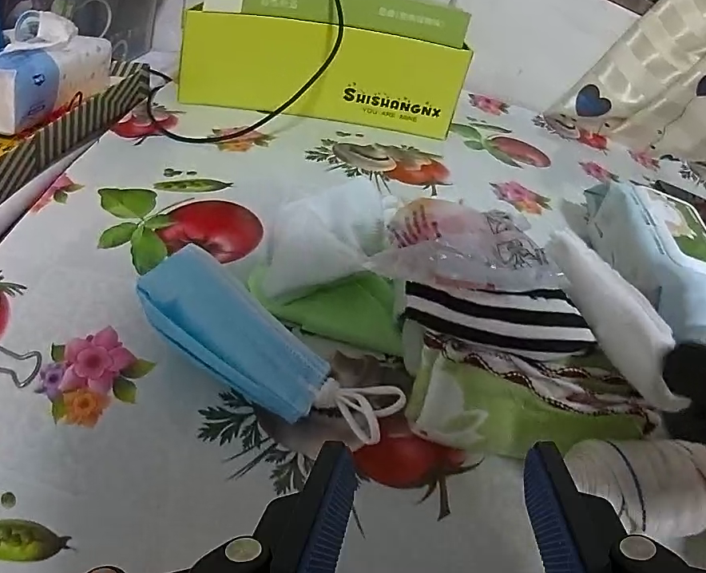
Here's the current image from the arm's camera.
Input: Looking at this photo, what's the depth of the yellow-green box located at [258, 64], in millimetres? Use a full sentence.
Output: Looking through the camera, the yellow-green box located at [258, 64] is about 420 mm away.
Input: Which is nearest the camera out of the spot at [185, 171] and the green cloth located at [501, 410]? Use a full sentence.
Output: Of the spot at [185, 171] and the green cloth located at [501, 410], the shallower in depth is the green cloth located at [501, 410].
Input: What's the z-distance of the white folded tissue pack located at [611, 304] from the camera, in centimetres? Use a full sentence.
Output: The z-distance from the camera to the white folded tissue pack located at [611, 304] is 17.5 cm.
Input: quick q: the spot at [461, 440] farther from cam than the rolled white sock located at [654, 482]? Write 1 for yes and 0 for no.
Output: 1
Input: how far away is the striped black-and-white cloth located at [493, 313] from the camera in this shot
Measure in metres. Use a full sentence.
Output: The camera sees the striped black-and-white cloth located at [493, 313] at a depth of 0.174 m.
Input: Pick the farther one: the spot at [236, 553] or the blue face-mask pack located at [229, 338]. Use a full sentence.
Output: Of the spot at [236, 553] and the blue face-mask pack located at [229, 338], the one sitting further away is the blue face-mask pack located at [229, 338].
